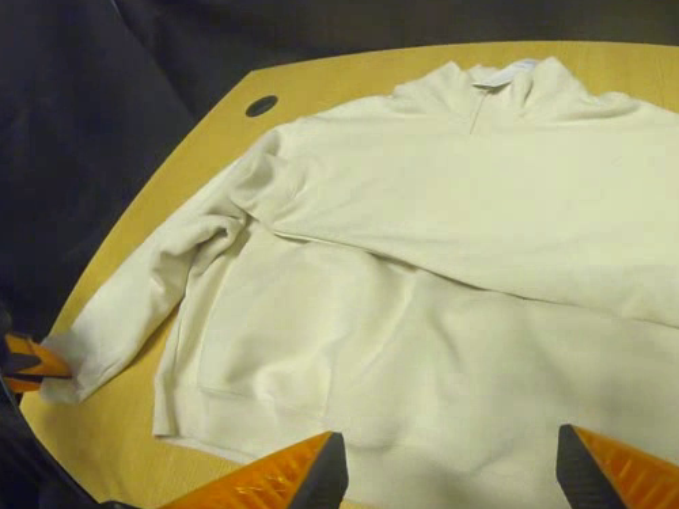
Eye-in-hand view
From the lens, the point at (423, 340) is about 250 mm away.
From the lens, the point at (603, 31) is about 431 mm away.
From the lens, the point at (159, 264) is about 439 mm away.
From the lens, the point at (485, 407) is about 220 mm away.
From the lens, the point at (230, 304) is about 364 mm away.
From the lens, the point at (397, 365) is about 248 mm away.
